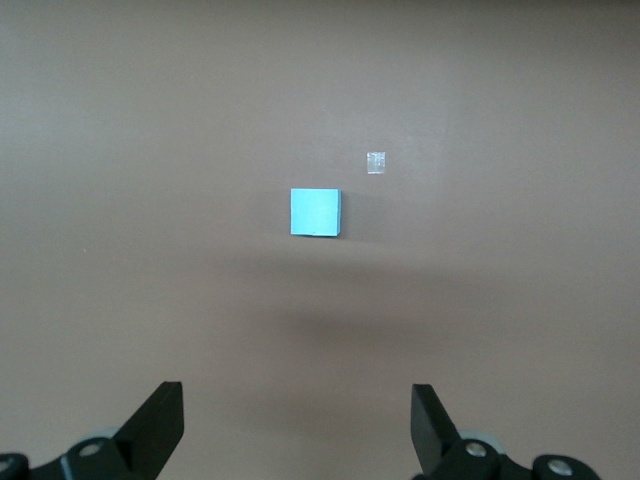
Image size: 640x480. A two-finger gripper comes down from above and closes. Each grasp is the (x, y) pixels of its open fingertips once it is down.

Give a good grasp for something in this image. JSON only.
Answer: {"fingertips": [[287, 211], [346, 212]]}

